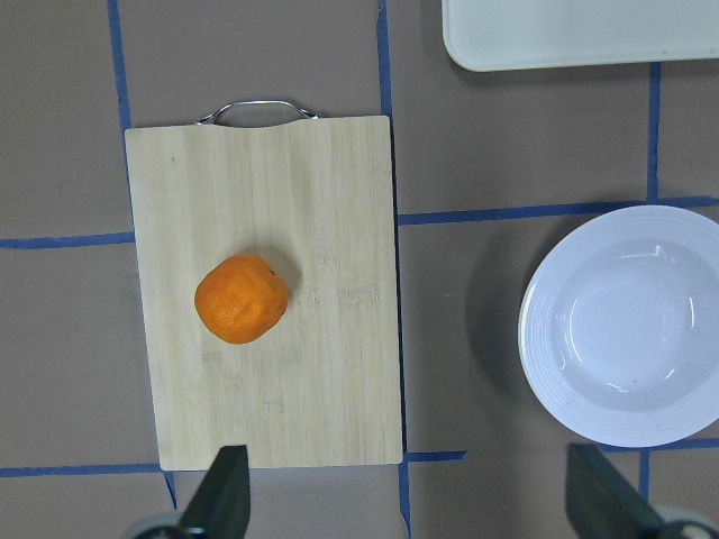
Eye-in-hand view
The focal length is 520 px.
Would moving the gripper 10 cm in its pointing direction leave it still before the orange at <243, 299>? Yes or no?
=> Yes
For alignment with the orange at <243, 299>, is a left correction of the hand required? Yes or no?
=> Yes
